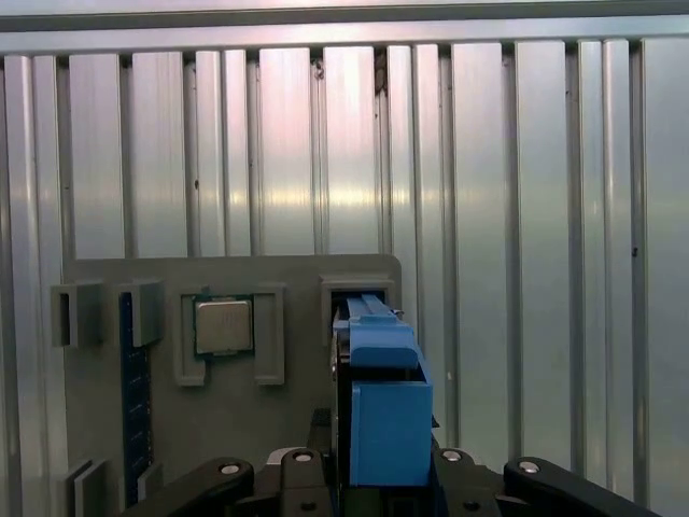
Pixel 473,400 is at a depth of 26.9 cm.
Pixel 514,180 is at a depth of 26.9 cm.
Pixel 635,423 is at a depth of 27.0 cm.
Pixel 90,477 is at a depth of 24.8 cm.
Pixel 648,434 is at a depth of 26.9 cm.
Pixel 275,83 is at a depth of 26.6 cm.
